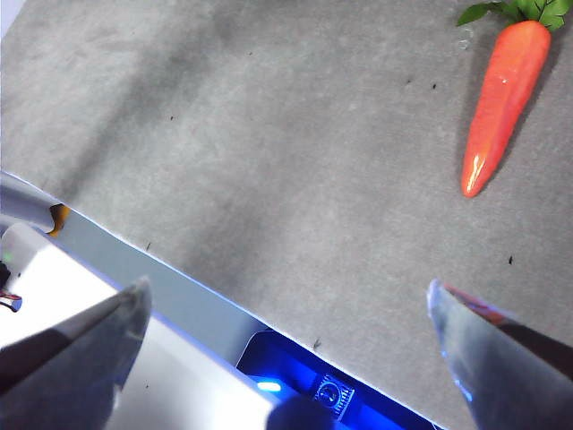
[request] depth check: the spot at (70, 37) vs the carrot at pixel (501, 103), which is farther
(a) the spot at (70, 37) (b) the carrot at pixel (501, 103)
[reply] (a)
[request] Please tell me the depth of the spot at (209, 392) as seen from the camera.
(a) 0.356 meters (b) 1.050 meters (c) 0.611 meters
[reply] (a)
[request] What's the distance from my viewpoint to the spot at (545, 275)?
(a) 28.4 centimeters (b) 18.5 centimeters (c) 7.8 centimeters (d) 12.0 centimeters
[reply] (a)
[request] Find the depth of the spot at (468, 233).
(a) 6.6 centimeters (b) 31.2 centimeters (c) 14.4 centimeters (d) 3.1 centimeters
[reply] (b)
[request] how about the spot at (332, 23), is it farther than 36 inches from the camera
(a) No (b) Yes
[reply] (a)
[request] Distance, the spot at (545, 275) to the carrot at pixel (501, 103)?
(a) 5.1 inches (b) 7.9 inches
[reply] (a)
